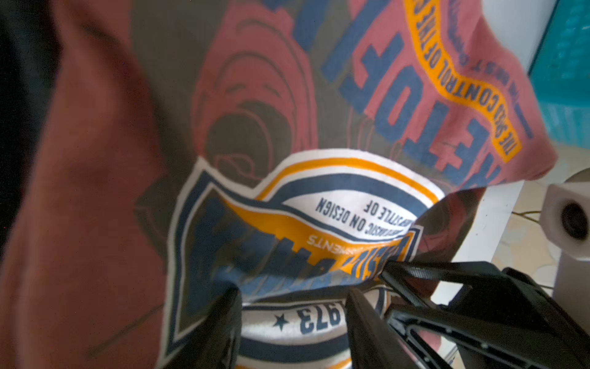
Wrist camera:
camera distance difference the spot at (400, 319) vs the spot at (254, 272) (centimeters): 4.6
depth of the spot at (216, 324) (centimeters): 7.1
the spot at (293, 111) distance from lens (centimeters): 7.6
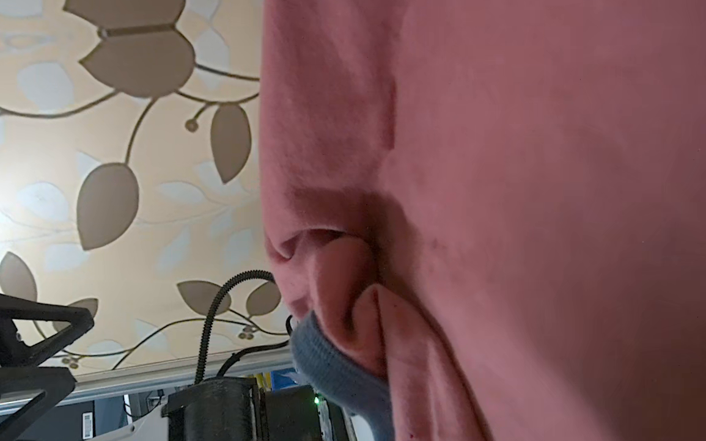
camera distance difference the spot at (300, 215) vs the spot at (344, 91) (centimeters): 2.7
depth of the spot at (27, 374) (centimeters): 23.0
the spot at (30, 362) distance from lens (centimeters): 27.1
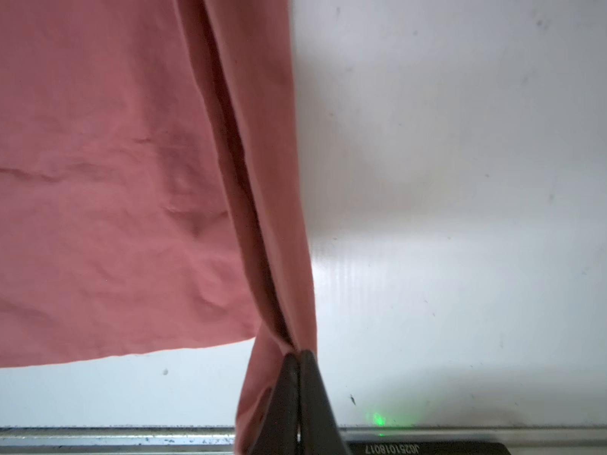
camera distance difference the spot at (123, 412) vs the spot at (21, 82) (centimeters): 6.7
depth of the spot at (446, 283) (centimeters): 17.8
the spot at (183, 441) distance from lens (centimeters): 20.2
